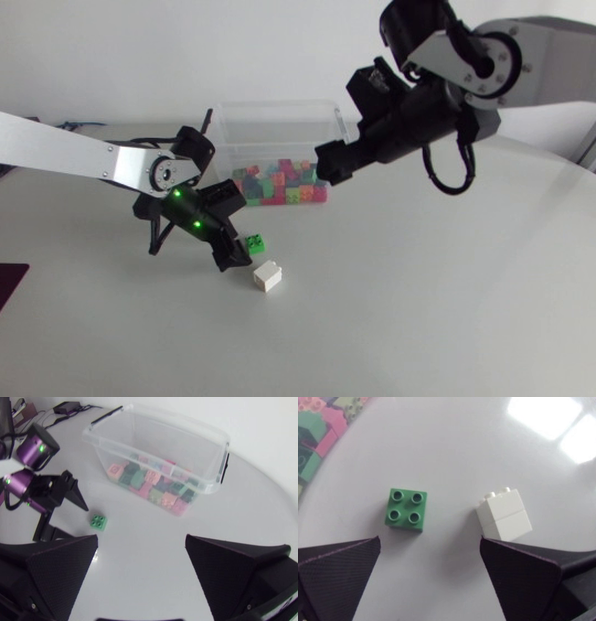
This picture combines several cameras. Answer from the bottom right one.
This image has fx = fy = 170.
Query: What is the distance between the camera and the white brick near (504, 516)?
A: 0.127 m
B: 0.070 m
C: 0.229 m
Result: A
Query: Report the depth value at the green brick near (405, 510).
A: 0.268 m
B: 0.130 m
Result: B
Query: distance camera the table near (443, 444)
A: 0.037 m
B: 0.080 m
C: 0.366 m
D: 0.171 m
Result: D
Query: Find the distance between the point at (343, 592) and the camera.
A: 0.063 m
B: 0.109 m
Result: A
